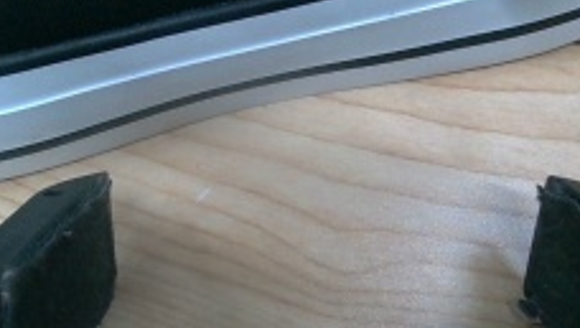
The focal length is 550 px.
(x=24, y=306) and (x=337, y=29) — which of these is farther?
(x=337, y=29)

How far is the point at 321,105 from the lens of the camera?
12.3cm

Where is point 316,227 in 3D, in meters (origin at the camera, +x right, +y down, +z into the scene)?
(0.005, 0.013, 0.109)

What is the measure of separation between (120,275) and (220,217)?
0.02 meters

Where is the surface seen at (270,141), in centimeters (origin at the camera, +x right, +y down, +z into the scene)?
(-0.4, -0.5, 11.8)

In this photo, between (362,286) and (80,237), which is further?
(362,286)

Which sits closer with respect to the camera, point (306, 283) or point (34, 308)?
point (34, 308)

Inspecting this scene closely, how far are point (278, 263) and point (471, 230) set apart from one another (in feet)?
0.13

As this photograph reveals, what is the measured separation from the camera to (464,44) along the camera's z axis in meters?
0.12

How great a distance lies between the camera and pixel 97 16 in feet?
0.28

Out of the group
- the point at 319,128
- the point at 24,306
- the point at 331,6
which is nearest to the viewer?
the point at 24,306

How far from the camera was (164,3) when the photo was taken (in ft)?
0.29

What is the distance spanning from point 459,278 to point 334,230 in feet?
0.08

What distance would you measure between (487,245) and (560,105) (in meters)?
0.04

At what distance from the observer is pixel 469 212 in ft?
0.37

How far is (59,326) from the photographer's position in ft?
0.23

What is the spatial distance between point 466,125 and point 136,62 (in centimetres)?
7.1

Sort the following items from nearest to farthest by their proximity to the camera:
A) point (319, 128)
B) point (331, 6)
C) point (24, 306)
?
point (24, 306) → point (331, 6) → point (319, 128)

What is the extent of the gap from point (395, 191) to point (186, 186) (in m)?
0.04

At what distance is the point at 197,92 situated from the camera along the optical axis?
0.11 meters

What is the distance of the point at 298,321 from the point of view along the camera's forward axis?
9.9 cm

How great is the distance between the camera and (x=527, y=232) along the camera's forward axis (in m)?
0.11

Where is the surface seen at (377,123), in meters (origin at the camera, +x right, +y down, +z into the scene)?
(0.019, -0.009, 0.121)
